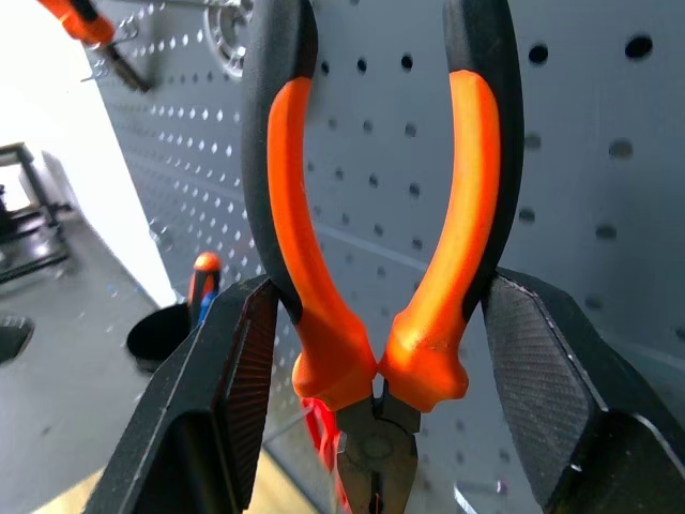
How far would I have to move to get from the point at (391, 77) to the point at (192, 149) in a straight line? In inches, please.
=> 9.6 in
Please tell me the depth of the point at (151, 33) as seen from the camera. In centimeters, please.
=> It's 33.3 cm away.
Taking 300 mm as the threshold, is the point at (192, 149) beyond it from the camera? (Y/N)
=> Y
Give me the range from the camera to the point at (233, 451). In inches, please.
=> I'd say 2.5 in.
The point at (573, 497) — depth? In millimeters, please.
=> It's about 64 mm away.
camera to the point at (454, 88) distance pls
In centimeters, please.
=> The point at (454, 88) sits about 7.7 cm away.
